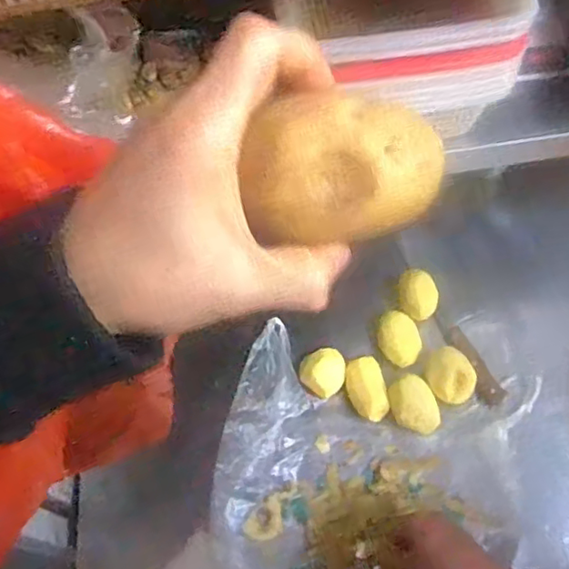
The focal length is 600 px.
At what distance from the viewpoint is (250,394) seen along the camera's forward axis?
0.801 m

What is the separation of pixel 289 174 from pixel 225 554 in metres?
0.606

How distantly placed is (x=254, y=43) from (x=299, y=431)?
65.5cm

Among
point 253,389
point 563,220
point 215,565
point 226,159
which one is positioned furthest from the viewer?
point 563,220

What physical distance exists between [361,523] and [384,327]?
0.853ft

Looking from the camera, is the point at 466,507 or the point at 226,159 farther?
the point at 466,507

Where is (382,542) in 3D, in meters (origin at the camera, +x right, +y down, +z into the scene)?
(0.101, 0.262, 0.616)

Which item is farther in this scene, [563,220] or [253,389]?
[563,220]

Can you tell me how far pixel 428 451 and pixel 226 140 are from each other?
0.661m

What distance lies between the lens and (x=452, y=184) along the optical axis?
0.945m

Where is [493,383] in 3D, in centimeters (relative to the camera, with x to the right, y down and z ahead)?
(28.7, 13.6, 81.1)

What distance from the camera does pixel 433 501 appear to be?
0.749m

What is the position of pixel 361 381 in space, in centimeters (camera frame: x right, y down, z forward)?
(10.3, 12.8, 79.5)

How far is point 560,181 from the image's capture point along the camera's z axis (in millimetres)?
929

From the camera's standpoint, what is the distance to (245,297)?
22.2 centimetres

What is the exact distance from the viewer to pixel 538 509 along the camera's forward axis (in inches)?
28.07

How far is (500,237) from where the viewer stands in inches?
37.51

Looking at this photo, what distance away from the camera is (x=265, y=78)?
0.678 feet

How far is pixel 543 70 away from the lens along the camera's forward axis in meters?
0.757

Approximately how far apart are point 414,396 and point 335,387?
104 mm

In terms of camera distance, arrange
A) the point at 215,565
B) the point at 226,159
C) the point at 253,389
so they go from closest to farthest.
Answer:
the point at 226,159 < the point at 215,565 < the point at 253,389

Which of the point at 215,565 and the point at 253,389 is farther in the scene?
the point at 253,389

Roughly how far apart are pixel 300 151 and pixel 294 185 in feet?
0.041
